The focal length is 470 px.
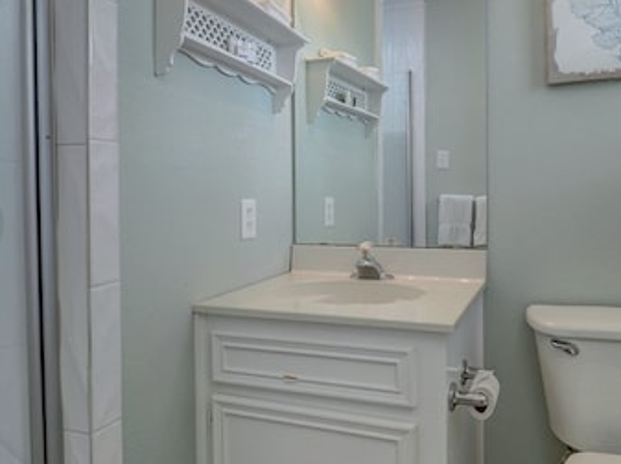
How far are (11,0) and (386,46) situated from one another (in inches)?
42.0

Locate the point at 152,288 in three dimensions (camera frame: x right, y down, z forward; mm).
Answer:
(-353, 125, 1180)

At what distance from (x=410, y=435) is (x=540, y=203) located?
2.68 ft

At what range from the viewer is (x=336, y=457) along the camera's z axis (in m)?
1.17

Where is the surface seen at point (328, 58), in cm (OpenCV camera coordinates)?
(8, -64, 170)

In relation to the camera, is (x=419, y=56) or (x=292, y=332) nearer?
(x=292, y=332)

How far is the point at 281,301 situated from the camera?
1.32 metres

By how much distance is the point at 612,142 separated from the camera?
1.30 m

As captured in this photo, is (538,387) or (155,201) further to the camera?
(538,387)

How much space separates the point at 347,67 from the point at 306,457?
1.27 m

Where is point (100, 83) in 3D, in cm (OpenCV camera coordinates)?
(-41, -30, 101)

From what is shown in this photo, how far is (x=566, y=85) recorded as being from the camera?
1.35 meters

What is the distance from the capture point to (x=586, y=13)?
129 centimetres

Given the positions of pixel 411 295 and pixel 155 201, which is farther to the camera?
pixel 411 295

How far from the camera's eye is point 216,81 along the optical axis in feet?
4.46

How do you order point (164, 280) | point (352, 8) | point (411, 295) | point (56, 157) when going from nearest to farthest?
point (56, 157) → point (164, 280) → point (411, 295) → point (352, 8)

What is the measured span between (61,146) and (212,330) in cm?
57

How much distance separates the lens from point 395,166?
1.64 m

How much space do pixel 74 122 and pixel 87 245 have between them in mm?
244

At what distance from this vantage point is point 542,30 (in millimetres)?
1373

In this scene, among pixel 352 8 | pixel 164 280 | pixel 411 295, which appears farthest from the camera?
pixel 352 8

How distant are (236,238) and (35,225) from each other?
556 millimetres

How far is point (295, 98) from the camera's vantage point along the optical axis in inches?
69.2
